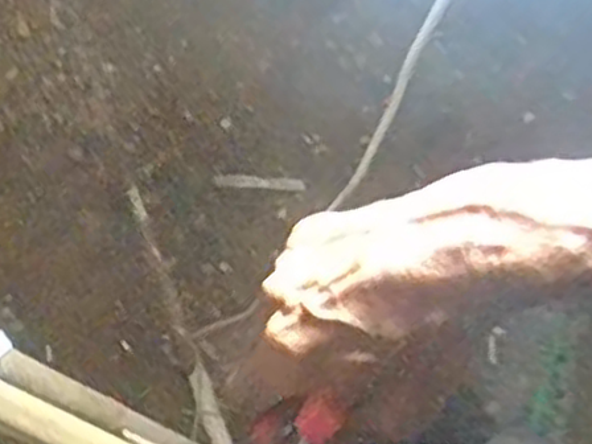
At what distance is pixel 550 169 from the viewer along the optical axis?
1.270 ft

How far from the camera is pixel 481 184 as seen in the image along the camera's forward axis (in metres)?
0.389

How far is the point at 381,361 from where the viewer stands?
368mm

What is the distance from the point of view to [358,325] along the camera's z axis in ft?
1.203

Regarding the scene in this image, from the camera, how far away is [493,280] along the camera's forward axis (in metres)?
0.358

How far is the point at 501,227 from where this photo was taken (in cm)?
35.7

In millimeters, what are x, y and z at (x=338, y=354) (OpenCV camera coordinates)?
(16, 53, 369)

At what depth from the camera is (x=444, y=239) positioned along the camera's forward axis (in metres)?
0.365

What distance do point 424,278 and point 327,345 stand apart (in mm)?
47

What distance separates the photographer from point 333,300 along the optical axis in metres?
0.372

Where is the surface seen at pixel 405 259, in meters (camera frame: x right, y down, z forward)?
(0.041, 0.015, 0.369)

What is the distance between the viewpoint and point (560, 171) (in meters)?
0.388

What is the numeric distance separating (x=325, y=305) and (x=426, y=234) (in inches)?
1.89

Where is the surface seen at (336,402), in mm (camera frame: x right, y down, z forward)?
(15, 73, 374)
